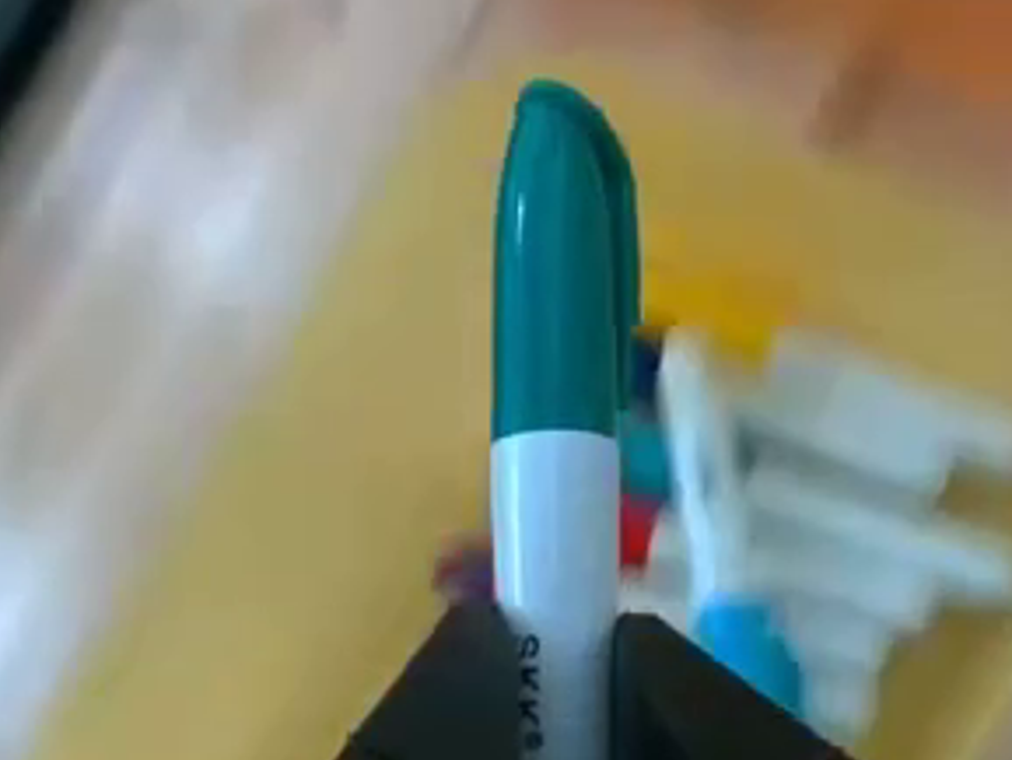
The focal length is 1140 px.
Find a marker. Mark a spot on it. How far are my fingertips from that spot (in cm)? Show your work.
Where the fingertips would meet: at (577, 661), depth: about 11.0 cm
Marker: at (562, 348), depth: about 10.6 cm
Ahead = object depth - fingertip depth = 10.6 - 11.0 = -0.4 cm
Right of the fingertips: about -0.2 cm
Down from the fingertips: about -3.0 cm
Distance = sqrt(ahead^2 + right^2 + down^2) = sqrt((-0.4)^2 + (-0.2)^2 + (-3.0)^2) = 3.0 cm
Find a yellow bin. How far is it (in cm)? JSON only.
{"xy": [218, 593], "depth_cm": 26.9}
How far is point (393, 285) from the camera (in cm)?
27.5
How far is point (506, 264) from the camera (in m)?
0.11
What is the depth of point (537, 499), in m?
0.10
